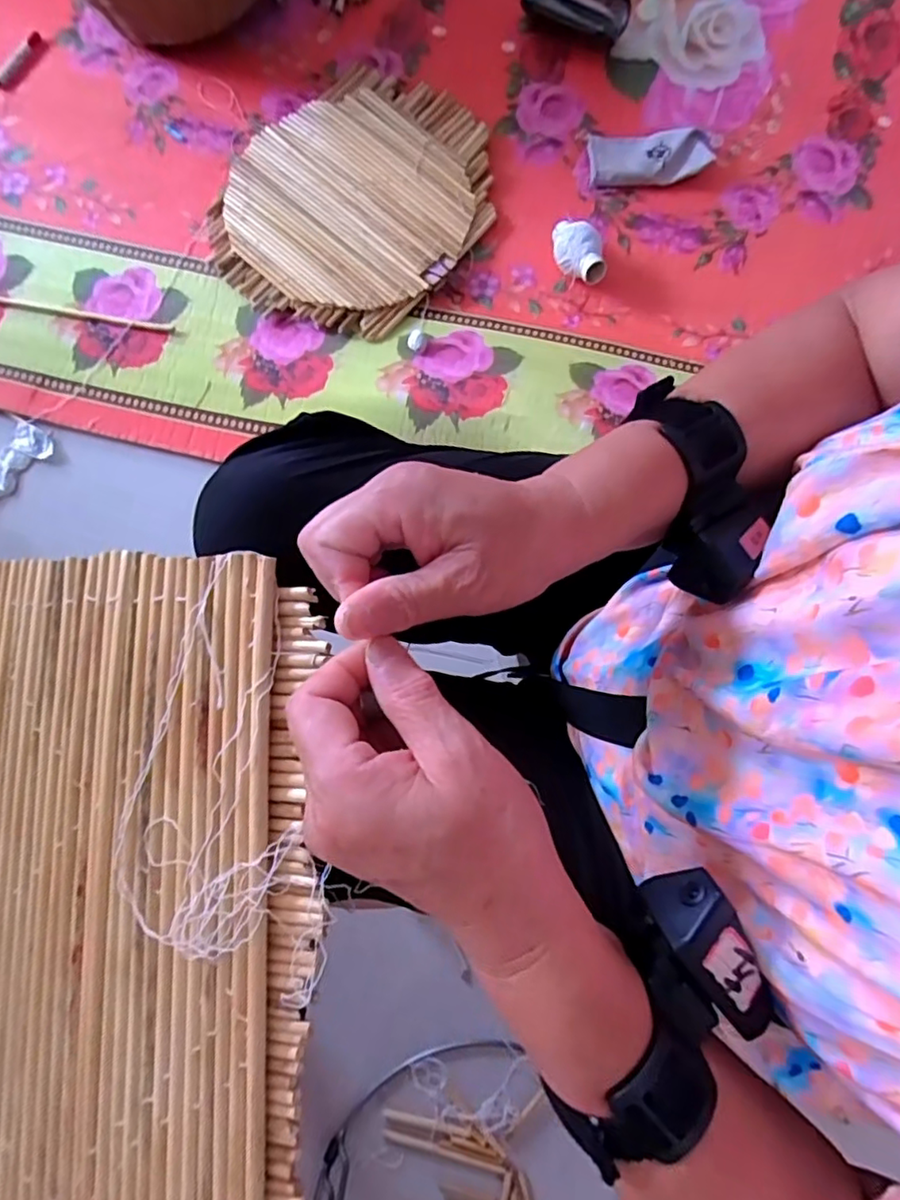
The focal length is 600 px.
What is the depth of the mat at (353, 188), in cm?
82.9
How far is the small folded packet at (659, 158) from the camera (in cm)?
85.4
